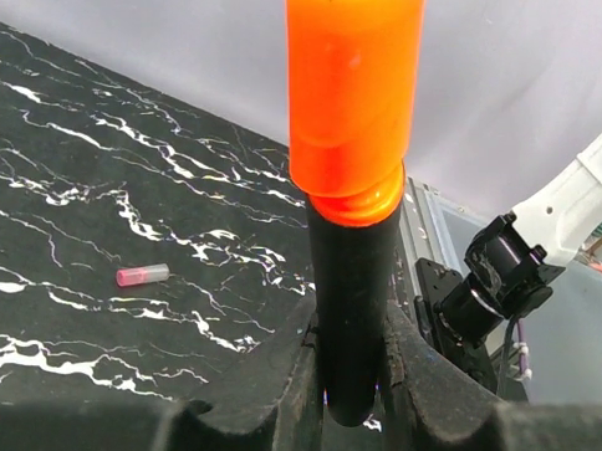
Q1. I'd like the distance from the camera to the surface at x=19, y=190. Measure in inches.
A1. 18.0 in

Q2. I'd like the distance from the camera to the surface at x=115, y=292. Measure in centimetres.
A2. 42.5 cm

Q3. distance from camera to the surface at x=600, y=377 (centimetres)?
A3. 66.9 cm

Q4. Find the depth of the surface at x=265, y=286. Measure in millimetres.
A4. 505 mm

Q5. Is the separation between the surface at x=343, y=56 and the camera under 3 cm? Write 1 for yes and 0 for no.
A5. 0

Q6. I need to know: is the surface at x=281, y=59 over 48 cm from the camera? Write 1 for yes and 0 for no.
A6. 1

